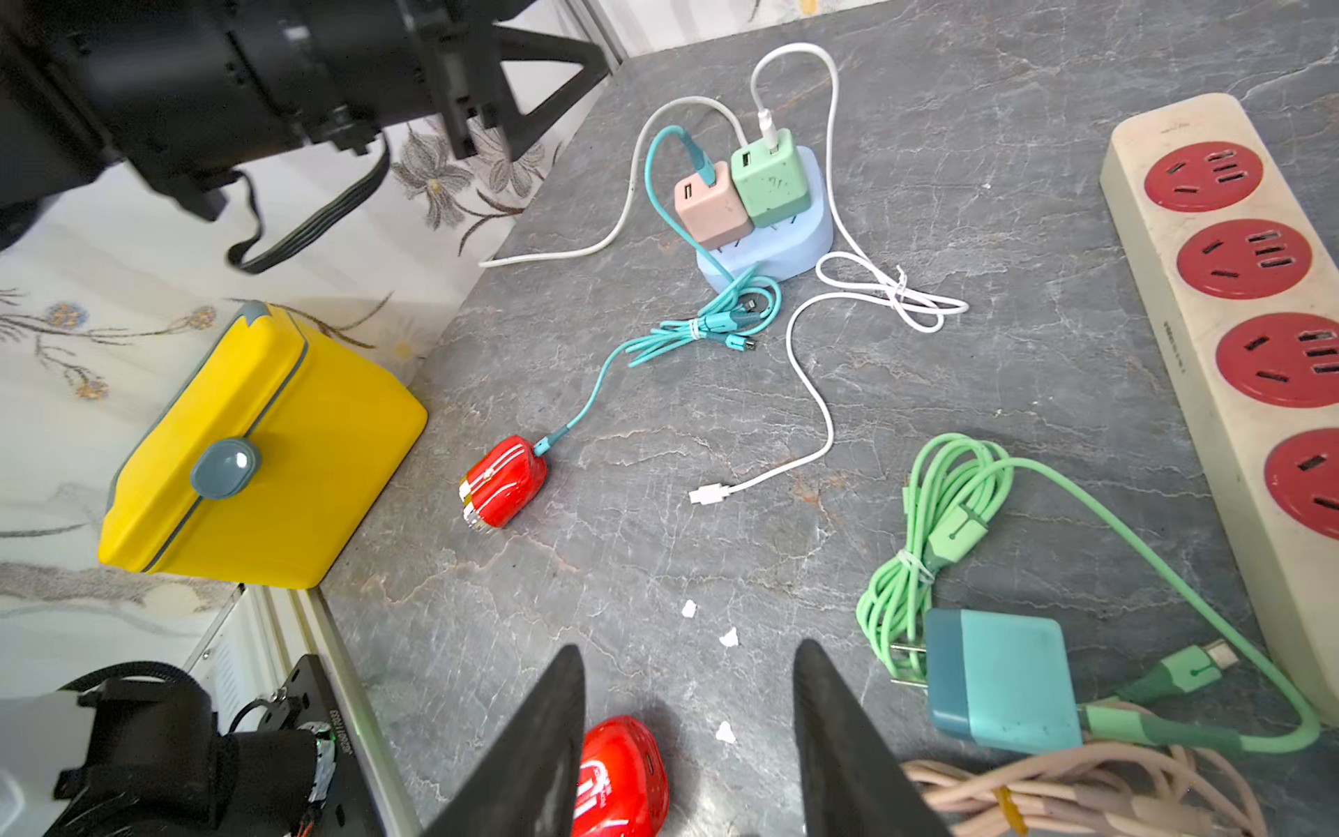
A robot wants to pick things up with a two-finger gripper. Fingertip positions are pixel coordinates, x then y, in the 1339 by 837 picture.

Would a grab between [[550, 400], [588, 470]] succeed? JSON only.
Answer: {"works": false, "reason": "off_balance"}

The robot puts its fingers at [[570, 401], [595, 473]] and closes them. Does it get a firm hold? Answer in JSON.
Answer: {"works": false, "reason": "slips"}

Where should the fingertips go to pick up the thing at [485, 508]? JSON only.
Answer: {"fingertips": [[490, 548], [531, 435]]}

